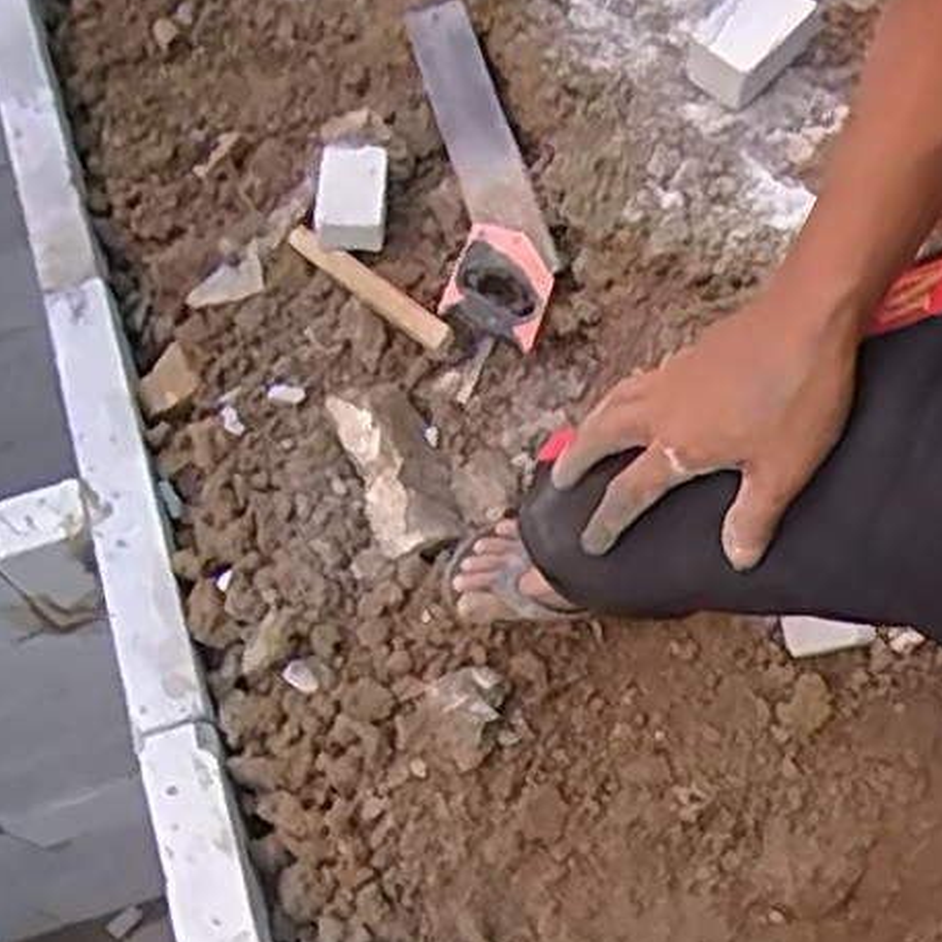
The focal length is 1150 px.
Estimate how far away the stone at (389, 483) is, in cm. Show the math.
Edges: (367, 388), (427, 550)
True size ≈ 17.7 cm
Apparent size = √((427 − 367)² + (550 − 388)²) = 173 px
Distance = focal length × true size ÷ apparent size = 1150 × 17.7 ÷ 173 = 117.7 cm
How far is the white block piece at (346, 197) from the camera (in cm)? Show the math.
Edges: (350, 143), (350, 253)
True size ≈ 12.6 cm
Apparent size = 253 − 143 = 110 px
Distance = focal length × true size ÷ apparent size = 1150 × 12.6 ÷ 110 = 131.7 cm
